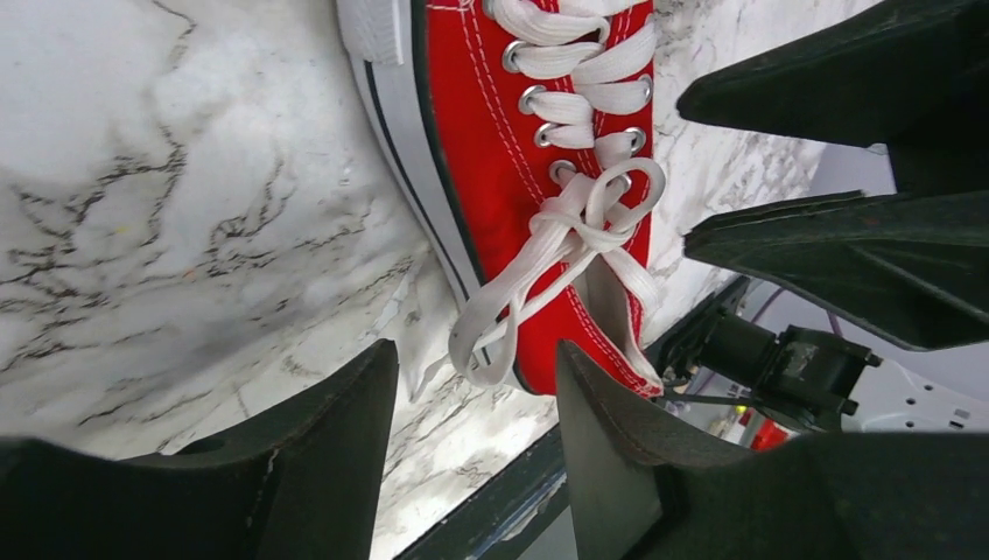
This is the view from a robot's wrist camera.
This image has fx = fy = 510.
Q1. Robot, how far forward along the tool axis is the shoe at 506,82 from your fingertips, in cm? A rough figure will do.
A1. Approximately 5 centimeters.

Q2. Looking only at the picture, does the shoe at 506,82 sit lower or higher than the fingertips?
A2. Higher.

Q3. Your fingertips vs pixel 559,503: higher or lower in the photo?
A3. Higher.

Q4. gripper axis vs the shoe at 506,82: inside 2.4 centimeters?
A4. no

